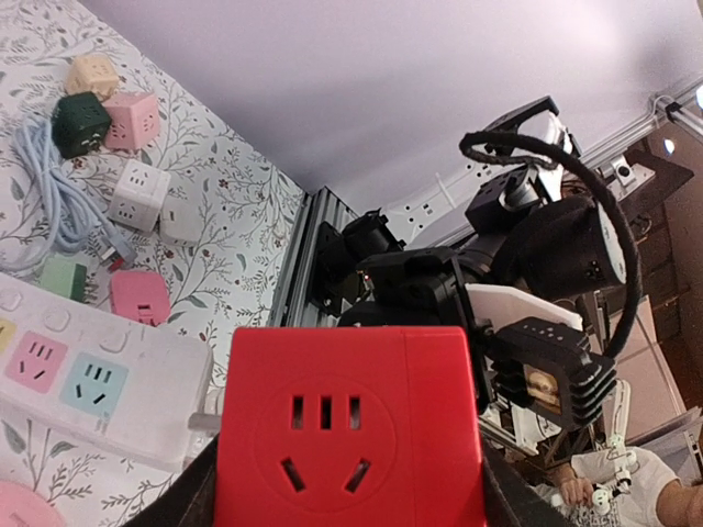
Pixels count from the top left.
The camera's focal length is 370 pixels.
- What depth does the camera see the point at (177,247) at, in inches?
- 17.1 inches
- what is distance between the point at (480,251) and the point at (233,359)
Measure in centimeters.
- 19.3 centimeters
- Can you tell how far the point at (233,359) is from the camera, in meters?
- 0.085 meters
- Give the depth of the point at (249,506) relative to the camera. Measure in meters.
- 0.066 meters
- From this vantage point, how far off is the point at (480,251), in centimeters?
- 23.7 centimeters
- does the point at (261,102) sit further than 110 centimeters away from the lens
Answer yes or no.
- No
